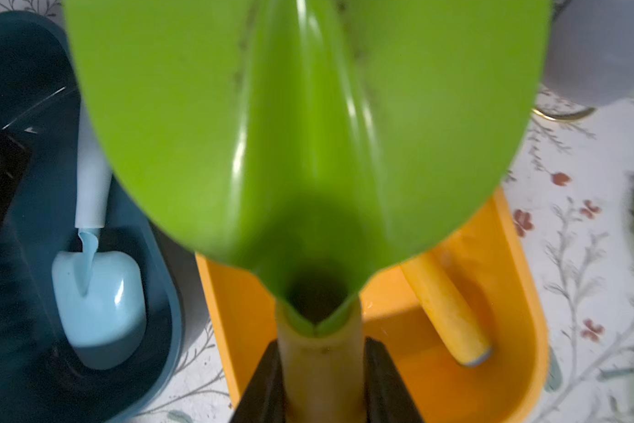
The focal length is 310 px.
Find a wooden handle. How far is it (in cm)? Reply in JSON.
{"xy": [449, 312], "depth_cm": 18.2}
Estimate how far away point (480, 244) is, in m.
0.19
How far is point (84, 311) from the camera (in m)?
0.22
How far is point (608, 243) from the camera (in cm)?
21.1
